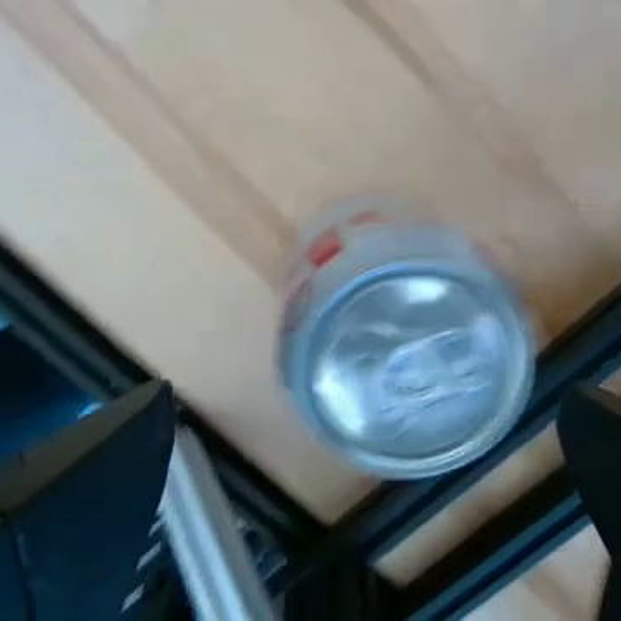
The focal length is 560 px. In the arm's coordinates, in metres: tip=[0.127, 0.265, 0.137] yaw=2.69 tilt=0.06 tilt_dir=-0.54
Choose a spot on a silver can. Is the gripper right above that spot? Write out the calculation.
Silver can: pixel (404, 359)
Going straight down, the gripper lands at: (375, 355)
Gap right in the image ≈ 0.007 m
Gap up in the image ≈ -0.001 m
Image right, in the arm's axes = (cos(yaw), sin(yaw)) = (cos(2.69), sin(2.69)) = (-0.900, 0.436)
Image up, in the arm's axes = (-sin(yaw), cos(yaw)) = (-0.436, -0.900)
Move = gap right × image right + gap up × image up = 0.007 × (-0.900, 0.436) + (-0.001) × (-0.436, -0.900) = (-0.006, 0.004) m
Target = tip + move = (0.127, 0.265) + (-0.006, 0.004) = (0.121, 0.269) m
Distance to move = √((-0.006)² + 0.004²) = 0.007 m
Lined up (within 0.02 m)? 0.007 < 0.02, so yes
